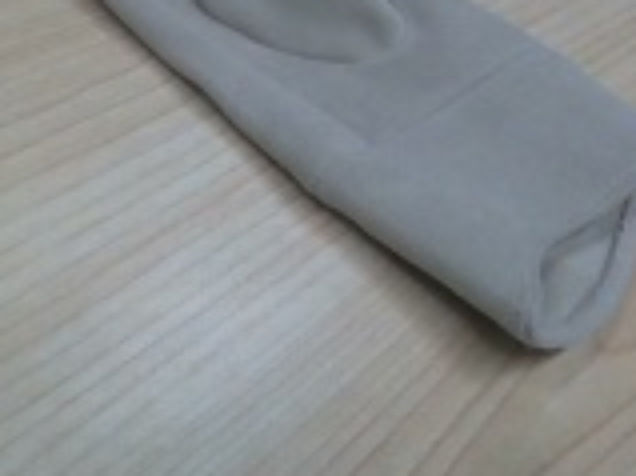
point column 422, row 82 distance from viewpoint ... 232mm
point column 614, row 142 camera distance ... 224mm
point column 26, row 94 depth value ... 208mm
